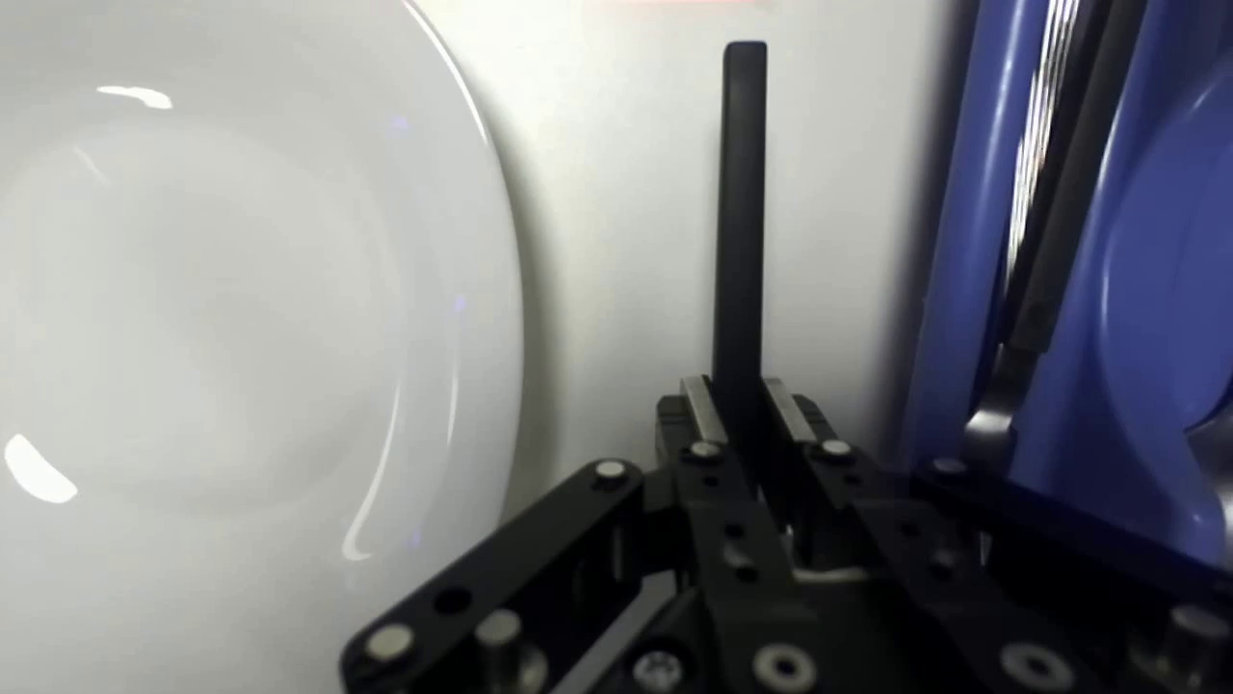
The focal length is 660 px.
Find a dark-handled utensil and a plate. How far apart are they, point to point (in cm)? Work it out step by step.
Dark-handled utensil: pixel (743, 212), depth ≈ 16.5 cm
Plate: pixel (222, 319), depth ≈ 19.8 cm
Gap in the image plane ≈ 15.2 cm
Depth gap = 19.8 - 16.5 = 3.3 cm
Total distance = √(gap in the image plane² + depth gap²) = √(15.2² + 3.3²) = 15.6 cm
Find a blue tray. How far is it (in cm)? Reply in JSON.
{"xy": [972, 222], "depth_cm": 14.7}
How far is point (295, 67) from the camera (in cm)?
16.6
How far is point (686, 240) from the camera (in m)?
0.194
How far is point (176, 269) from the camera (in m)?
0.196
